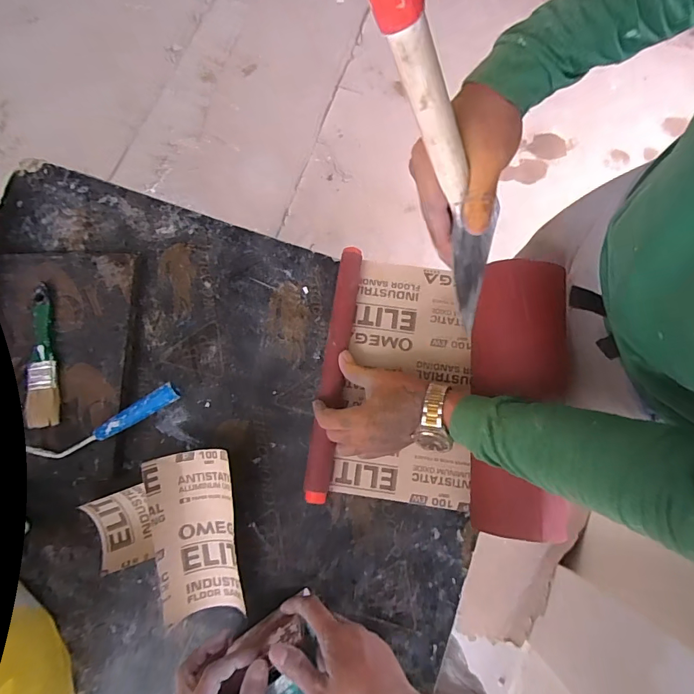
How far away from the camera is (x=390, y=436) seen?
0.48m

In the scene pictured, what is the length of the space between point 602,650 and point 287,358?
96.7cm

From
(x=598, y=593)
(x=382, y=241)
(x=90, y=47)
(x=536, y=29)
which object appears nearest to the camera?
(x=536, y=29)

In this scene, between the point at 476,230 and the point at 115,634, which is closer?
the point at 476,230

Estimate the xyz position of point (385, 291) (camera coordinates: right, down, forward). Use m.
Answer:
(0.052, -0.075, 0.580)

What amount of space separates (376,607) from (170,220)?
0.57 meters

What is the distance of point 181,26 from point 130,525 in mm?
1880

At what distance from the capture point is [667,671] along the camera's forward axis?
789mm

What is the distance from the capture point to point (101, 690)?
497mm

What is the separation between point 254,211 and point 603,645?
156.0cm

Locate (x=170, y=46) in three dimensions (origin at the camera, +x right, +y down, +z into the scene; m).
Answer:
(-0.681, -1.161, 1.654)

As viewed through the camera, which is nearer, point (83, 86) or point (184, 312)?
point (184, 312)

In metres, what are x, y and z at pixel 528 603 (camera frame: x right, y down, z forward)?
(0.512, 0.725, 1.210)

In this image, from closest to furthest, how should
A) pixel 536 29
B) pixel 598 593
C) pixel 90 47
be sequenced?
pixel 536 29
pixel 598 593
pixel 90 47

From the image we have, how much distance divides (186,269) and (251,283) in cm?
9.4

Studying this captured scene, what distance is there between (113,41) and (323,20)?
80.3 cm

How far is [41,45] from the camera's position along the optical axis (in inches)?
64.91

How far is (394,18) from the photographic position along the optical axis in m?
0.24

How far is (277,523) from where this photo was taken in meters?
0.53

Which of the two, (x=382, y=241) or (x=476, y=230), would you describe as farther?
(x=382, y=241)

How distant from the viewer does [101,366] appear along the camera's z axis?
0.55m

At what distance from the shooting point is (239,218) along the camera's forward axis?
4.962 feet

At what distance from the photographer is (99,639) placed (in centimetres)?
50.7
